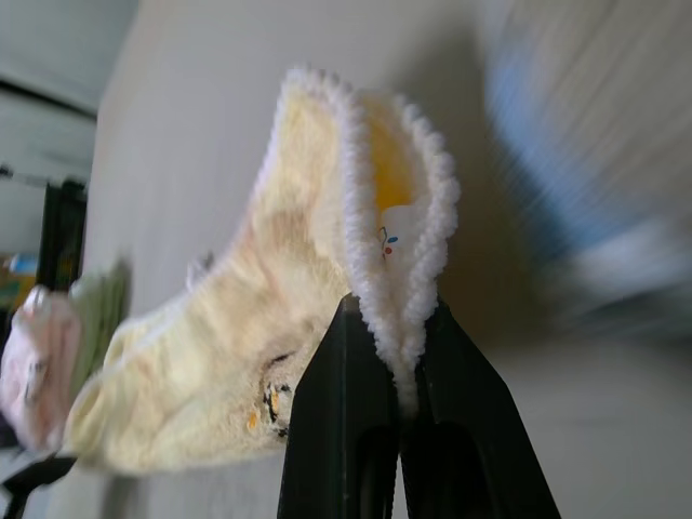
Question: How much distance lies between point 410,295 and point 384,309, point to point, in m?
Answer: 0.005

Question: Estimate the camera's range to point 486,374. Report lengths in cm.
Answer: 6.5

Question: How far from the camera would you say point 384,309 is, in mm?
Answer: 71

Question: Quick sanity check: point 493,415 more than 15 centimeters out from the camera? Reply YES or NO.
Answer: NO

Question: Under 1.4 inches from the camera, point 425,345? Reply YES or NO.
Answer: NO

